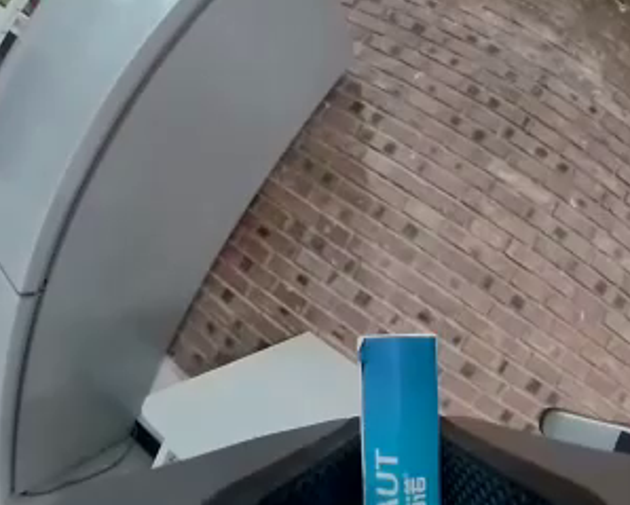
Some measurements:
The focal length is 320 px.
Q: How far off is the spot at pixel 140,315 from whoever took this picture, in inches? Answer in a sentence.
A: The estimated depth of the spot at pixel 140,315 from the camera is 31.3 inches.
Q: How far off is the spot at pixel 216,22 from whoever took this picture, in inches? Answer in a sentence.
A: The estimated depth of the spot at pixel 216,22 from the camera is 19.0 inches.
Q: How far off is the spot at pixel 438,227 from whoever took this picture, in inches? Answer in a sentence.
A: The estimated depth of the spot at pixel 438,227 from the camera is 32.7 inches.
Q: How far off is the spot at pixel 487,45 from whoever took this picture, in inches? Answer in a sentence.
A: The estimated depth of the spot at pixel 487,45 from the camera is 32.2 inches.
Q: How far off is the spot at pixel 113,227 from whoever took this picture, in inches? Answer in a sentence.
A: The estimated depth of the spot at pixel 113,227 from the camera is 22.9 inches.
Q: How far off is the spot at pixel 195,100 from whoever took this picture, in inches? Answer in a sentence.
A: The estimated depth of the spot at pixel 195,100 from the camera is 22.3 inches.
